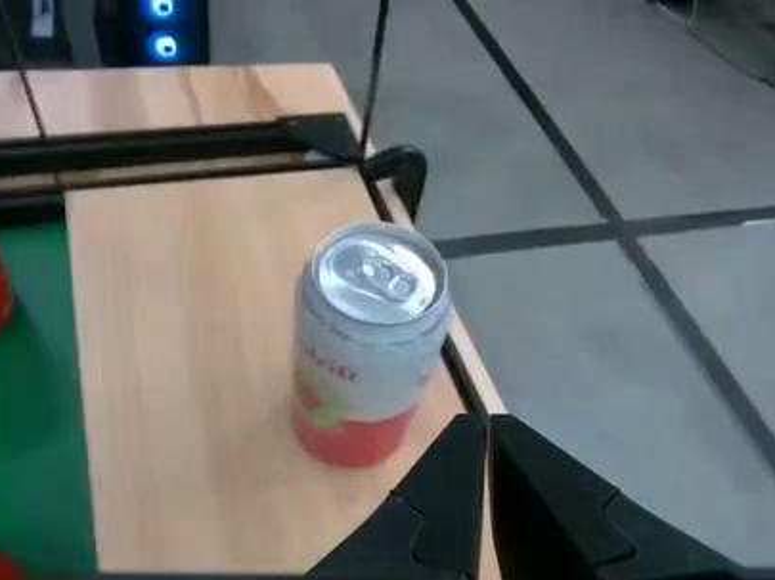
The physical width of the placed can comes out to 0.060 m.
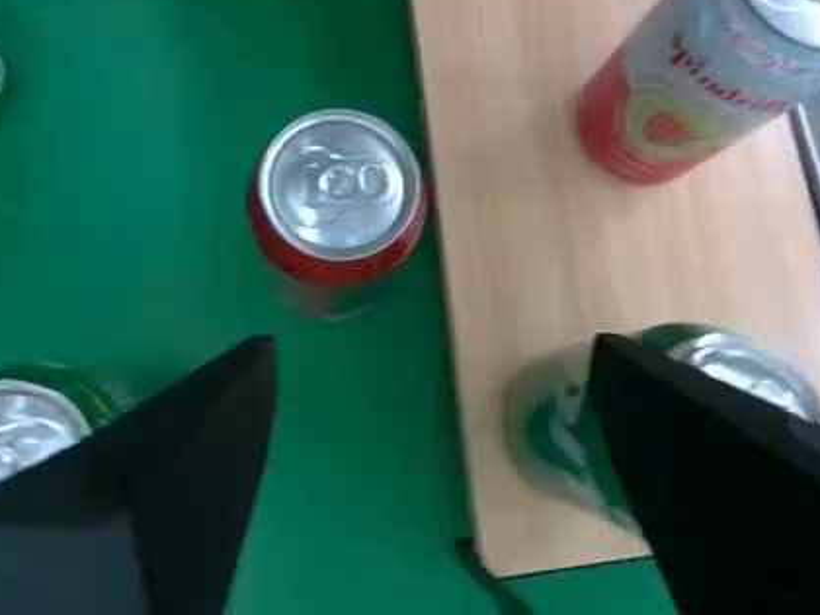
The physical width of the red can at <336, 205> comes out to 0.064 m.
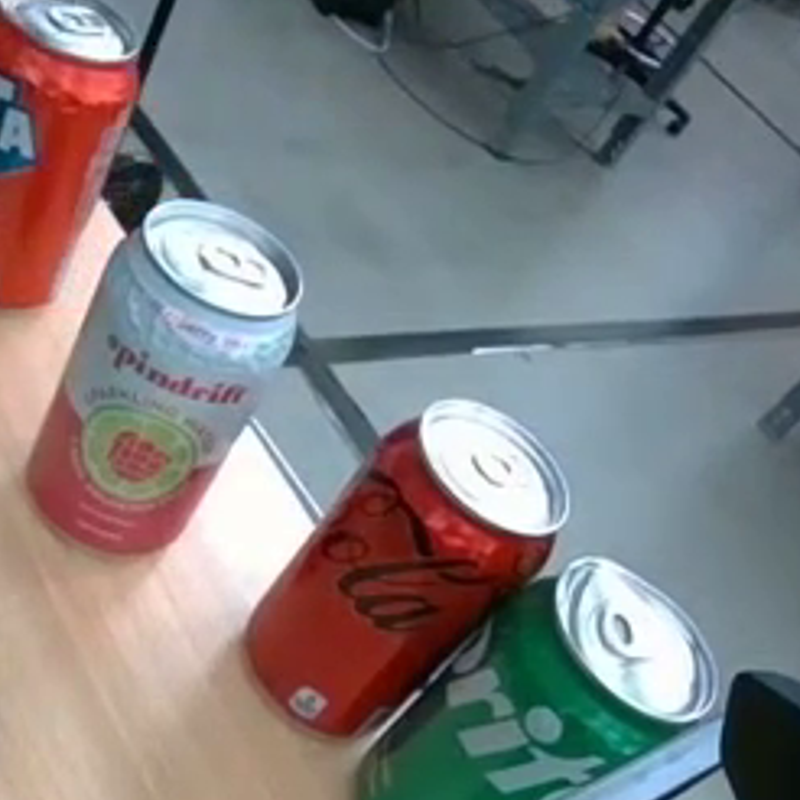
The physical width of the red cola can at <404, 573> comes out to 0.061 m.
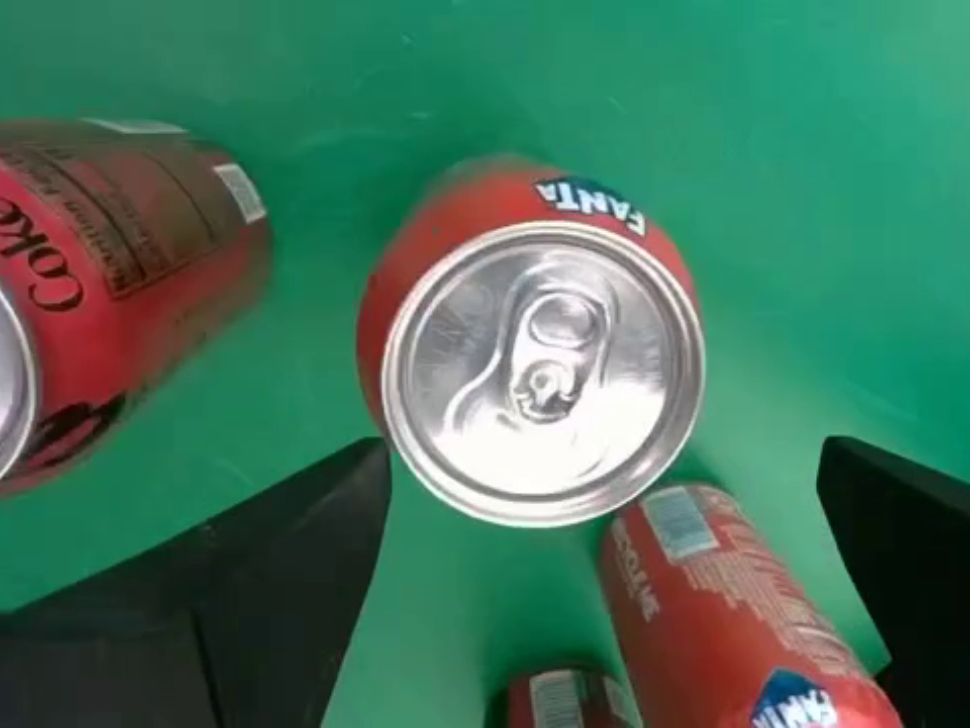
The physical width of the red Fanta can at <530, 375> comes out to 0.063 m.
